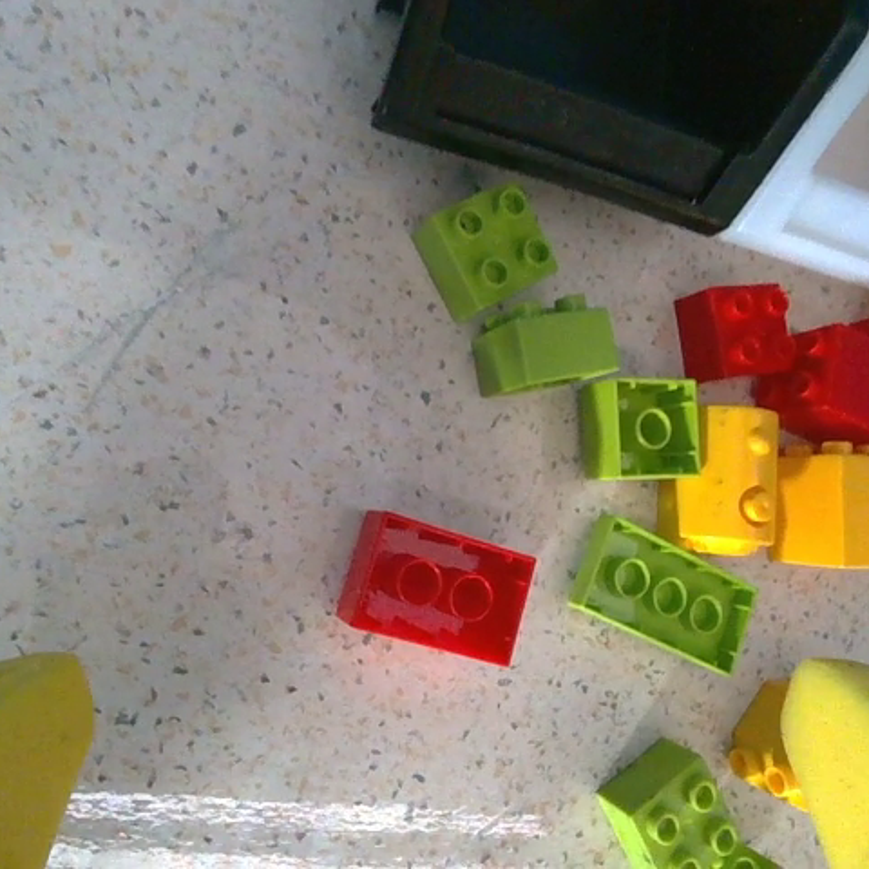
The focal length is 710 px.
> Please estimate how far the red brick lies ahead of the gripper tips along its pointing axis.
approximately 3.4 inches
